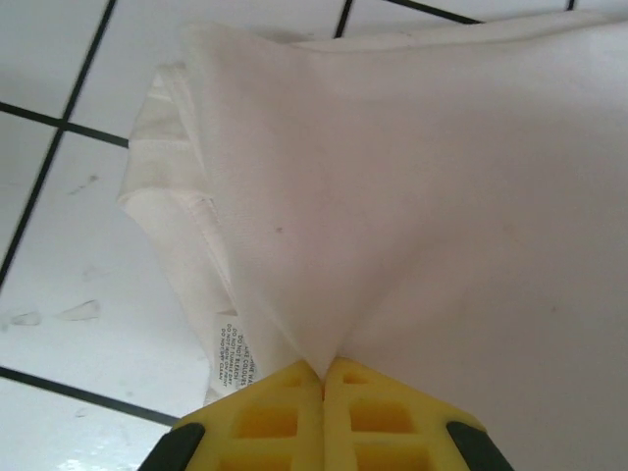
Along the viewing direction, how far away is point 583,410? about 0.136 m
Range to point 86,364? about 0.149 m
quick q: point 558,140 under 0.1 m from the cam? no
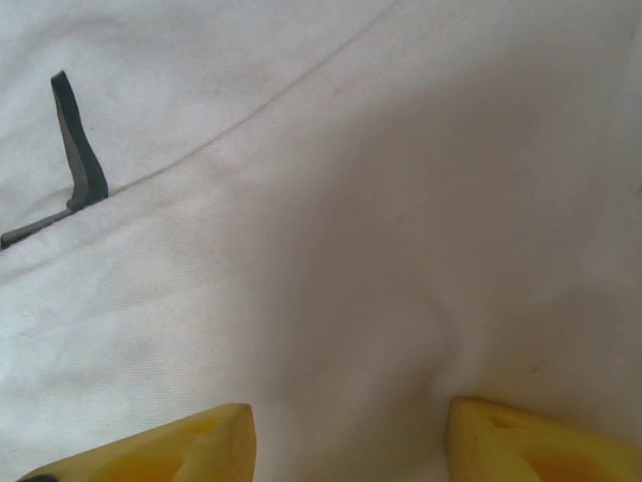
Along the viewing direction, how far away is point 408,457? about 0.097 m
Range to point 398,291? about 0.098 m
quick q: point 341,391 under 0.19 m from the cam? yes
